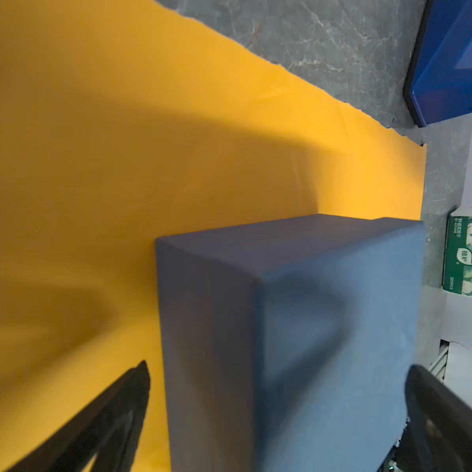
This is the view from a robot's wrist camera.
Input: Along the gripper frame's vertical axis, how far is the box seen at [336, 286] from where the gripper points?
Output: Move 28mm up.
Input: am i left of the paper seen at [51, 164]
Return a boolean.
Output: false
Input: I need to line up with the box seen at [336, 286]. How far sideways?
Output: My estimate is 25mm to the right.
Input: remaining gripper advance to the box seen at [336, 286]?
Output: Around 16mm to go.
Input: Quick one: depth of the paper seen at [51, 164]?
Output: The depth is 96mm.
